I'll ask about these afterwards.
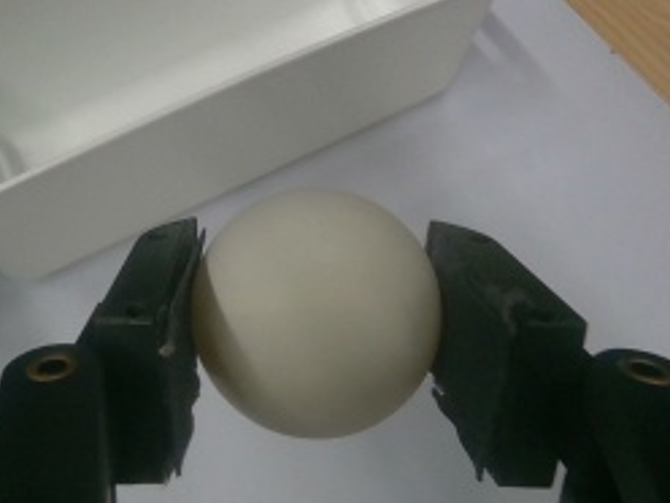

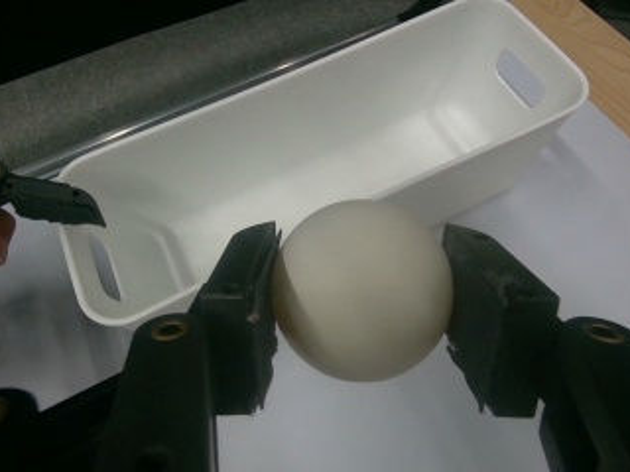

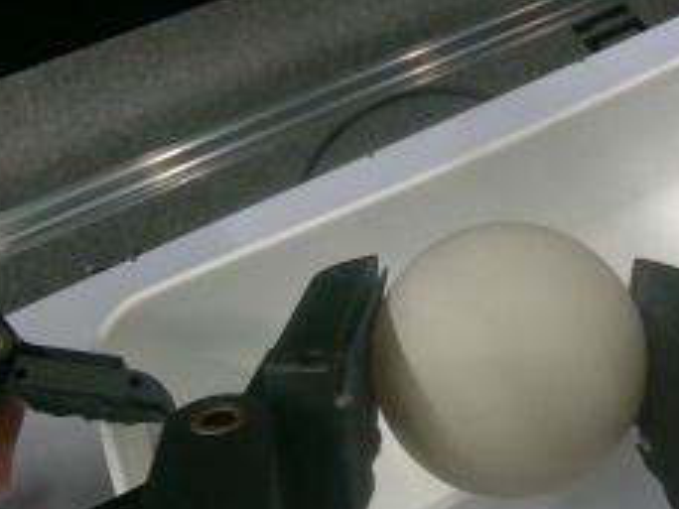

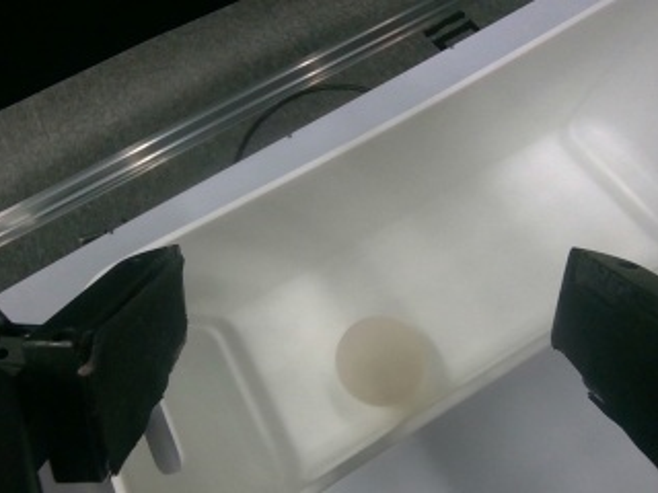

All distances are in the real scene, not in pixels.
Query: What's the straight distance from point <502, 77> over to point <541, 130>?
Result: They're about 8.5 cm apart.
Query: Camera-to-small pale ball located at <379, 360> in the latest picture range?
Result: Roughly 22.8 cm from the viewpoint.
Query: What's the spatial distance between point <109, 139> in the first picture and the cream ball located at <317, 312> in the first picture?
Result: Straight line: 15.5 cm.
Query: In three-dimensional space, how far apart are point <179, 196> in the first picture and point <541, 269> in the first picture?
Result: I get 18.3 cm.
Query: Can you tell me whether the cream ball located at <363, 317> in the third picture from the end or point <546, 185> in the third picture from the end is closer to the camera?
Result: The cream ball located at <363, 317> in the third picture from the end is in front.
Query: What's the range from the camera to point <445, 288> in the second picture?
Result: It's 8.9 cm away.
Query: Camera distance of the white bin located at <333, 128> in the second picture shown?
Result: Maybe 30.1 cm.
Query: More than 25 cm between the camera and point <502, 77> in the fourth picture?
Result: no
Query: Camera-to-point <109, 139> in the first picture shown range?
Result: Close to 20.7 cm.
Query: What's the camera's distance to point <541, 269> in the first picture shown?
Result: I'd say 31.0 cm.
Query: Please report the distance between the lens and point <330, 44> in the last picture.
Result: 120.1 cm.
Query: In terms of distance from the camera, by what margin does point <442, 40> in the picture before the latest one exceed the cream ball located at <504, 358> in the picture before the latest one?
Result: Depth difference is 117.5 cm.
